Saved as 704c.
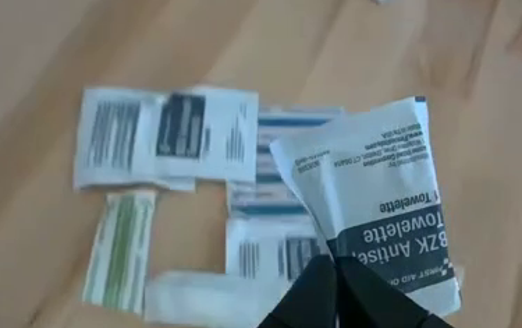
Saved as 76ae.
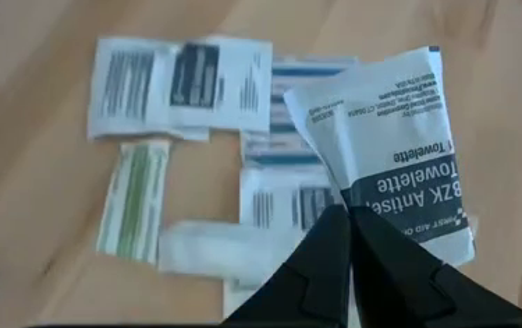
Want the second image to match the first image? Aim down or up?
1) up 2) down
1

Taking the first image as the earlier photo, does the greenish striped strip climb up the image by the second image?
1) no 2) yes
2

